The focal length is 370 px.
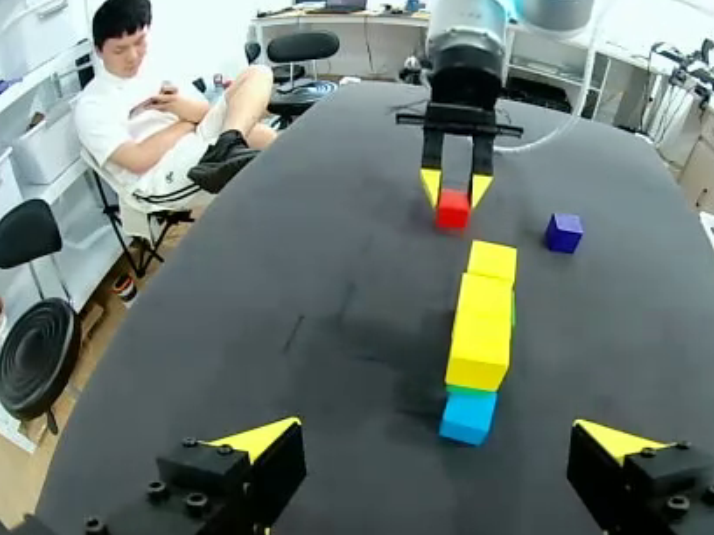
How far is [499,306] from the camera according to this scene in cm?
20.0

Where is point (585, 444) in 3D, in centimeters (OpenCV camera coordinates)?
(6.1, 4.9, 7.8)

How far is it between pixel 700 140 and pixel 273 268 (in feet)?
7.522

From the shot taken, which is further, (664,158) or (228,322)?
(664,158)

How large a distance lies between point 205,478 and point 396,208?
37.0 centimetres

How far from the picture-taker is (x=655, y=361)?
246mm

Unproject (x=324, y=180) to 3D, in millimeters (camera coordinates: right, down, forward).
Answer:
(-43, -109, 461)

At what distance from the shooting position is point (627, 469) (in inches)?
2.16

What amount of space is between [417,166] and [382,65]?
273.1 centimetres

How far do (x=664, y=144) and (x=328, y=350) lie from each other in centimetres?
271.9

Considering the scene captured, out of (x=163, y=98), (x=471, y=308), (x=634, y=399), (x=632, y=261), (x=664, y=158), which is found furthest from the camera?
(x=664, y=158)

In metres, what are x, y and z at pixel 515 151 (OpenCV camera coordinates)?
(0.233, -0.182, 0.503)

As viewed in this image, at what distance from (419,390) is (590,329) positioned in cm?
16.9

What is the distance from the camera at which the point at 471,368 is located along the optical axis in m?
0.182

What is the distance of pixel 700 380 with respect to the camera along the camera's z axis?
8.72 inches

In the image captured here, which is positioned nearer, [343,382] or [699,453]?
[699,453]

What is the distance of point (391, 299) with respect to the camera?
1.053 feet

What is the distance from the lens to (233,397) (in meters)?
0.264

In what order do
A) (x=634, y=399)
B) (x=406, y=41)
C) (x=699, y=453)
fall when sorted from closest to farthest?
(x=699, y=453), (x=634, y=399), (x=406, y=41)

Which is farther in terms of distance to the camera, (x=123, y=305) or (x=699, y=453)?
(x=123, y=305)

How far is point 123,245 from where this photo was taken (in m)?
1.349

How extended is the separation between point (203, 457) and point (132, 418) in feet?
0.825

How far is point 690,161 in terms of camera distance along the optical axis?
55.69 inches
